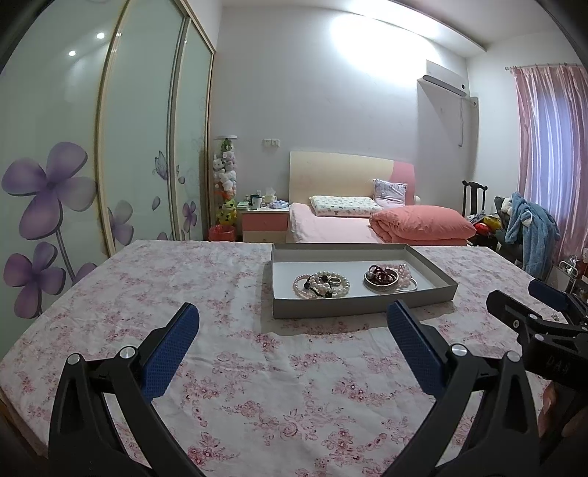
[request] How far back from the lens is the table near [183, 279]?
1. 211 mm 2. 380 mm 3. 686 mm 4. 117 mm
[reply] 2
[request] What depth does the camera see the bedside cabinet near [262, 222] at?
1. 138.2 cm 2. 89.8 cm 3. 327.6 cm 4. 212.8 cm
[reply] 4
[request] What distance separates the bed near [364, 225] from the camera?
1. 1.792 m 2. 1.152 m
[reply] 1
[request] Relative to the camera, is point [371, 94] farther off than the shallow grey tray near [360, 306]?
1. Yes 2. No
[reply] 1
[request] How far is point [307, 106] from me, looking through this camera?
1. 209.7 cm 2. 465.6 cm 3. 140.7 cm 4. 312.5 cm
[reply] 1
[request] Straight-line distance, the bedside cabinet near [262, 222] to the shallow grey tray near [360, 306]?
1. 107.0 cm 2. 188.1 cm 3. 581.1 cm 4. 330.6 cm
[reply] 2
